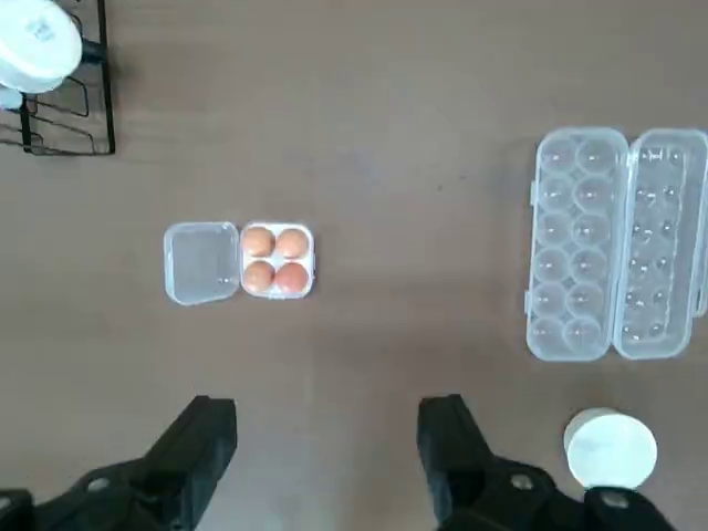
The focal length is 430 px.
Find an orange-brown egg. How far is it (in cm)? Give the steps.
Position in the image: (259, 273)
Edge pixels: (246, 289), (270, 265)
Size in the image = √((270 - 246)² + (289 - 265)²) = 34 px
Real size ≈ 4.5 cm
Depth = focal length × real size / size in the image = 430 × 4.5 / 34 = 56.9 cm
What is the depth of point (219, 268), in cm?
59.2
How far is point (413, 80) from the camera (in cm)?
57.1
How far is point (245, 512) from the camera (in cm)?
69.0
